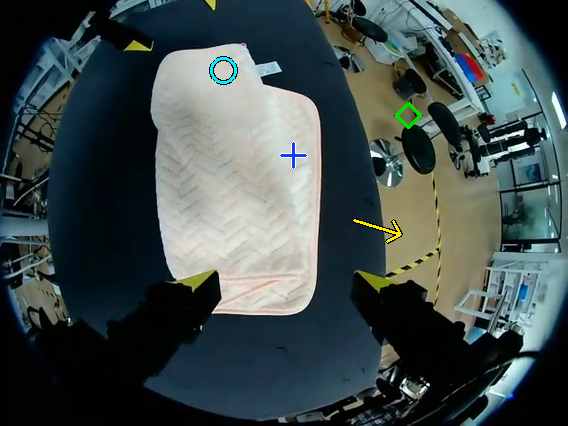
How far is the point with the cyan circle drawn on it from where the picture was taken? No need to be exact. 196 mm
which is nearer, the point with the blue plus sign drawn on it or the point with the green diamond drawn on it the point with the blue plus sign drawn on it
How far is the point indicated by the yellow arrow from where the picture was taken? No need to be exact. 1221 mm
